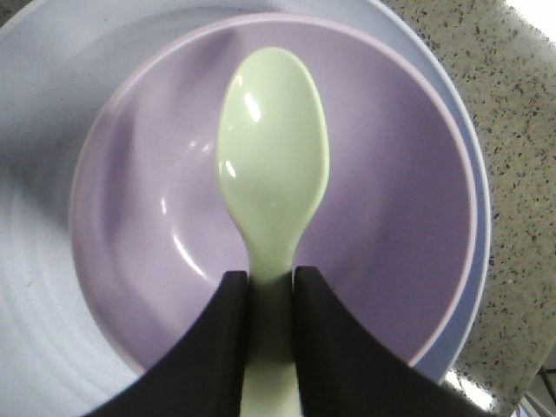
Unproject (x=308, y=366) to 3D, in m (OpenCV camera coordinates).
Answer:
(0.008, 0.037, 0.091)

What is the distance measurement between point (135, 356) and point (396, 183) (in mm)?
114

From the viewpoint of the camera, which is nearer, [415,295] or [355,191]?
[415,295]

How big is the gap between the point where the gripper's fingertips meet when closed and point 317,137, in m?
0.048

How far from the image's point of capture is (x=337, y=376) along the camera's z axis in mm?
69

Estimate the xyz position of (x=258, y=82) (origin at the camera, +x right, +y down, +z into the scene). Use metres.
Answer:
(-0.004, -0.033, 0.132)

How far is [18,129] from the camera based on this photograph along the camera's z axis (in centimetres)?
17.1

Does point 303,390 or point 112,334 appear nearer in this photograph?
point 303,390

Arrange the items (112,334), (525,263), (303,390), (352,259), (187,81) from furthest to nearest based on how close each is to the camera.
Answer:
(525,263) > (352,259) > (187,81) > (112,334) > (303,390)

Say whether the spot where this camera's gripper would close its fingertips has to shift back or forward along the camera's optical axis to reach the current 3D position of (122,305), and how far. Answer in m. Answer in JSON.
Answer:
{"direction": "forward", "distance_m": 0.030}

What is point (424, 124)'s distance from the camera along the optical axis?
163 millimetres

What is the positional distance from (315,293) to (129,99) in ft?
0.304

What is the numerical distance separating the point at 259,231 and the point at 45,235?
0.344ft

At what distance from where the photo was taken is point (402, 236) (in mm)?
168

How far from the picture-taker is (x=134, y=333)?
14.6 cm

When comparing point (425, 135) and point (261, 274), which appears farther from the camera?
point (425, 135)

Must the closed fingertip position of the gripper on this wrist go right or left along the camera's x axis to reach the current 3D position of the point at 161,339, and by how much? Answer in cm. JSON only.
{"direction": "left", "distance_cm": 3.8}

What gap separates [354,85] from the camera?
0.569 feet

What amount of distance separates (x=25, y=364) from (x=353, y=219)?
0.477 feet

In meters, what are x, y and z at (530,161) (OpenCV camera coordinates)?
(0.131, -0.014, 0.219)

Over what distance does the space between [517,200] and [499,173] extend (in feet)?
0.055

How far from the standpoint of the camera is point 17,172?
173 millimetres

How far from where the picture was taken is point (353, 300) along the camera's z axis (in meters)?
0.174

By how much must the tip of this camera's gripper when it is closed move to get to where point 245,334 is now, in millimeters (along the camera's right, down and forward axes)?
(-6, 4, -19)

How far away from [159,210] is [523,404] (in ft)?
0.686

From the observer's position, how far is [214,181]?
0.187 meters

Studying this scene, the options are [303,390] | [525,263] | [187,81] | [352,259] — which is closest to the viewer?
[303,390]
